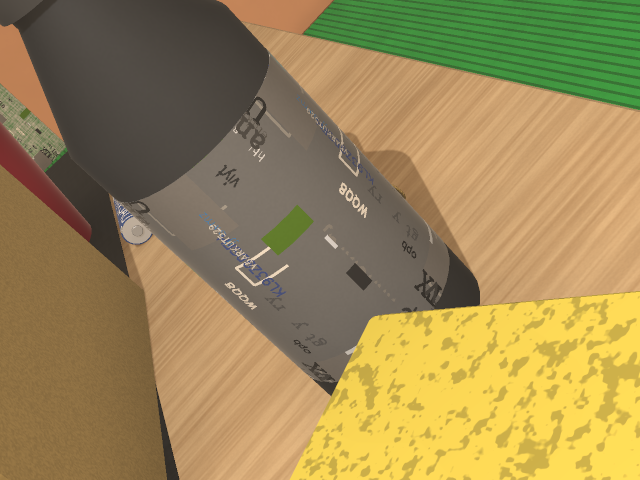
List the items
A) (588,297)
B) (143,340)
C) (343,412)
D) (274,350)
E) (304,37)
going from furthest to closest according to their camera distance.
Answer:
1. (304,37)
2. (143,340)
3. (274,350)
4. (343,412)
5. (588,297)

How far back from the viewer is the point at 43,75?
275 millimetres

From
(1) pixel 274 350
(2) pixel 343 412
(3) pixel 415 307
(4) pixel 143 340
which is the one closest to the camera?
(2) pixel 343 412

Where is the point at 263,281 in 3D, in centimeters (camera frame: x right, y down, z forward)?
(-1.4, 1.0, 29.4)

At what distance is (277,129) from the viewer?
281mm

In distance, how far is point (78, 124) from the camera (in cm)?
27.4

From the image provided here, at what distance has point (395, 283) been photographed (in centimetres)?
30.3

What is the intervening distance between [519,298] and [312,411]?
7.2 centimetres

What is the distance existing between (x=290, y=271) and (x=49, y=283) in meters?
0.140

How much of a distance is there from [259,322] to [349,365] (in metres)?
0.037

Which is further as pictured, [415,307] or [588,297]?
[415,307]

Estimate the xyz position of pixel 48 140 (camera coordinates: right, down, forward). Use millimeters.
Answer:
(-767, -281, 3306)

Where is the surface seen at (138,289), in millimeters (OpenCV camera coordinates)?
(-74, 20, 475)

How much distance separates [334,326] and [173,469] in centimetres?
10.0

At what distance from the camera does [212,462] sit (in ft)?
1.184

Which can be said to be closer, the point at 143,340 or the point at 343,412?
the point at 343,412

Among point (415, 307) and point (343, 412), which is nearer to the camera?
point (343, 412)

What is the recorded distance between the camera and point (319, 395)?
34.7 centimetres

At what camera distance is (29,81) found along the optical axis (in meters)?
2.452

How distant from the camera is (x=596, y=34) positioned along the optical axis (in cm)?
182.1

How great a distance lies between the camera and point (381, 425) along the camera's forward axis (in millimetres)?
258

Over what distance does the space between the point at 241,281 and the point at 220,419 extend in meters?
0.093

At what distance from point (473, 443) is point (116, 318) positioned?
0.737ft
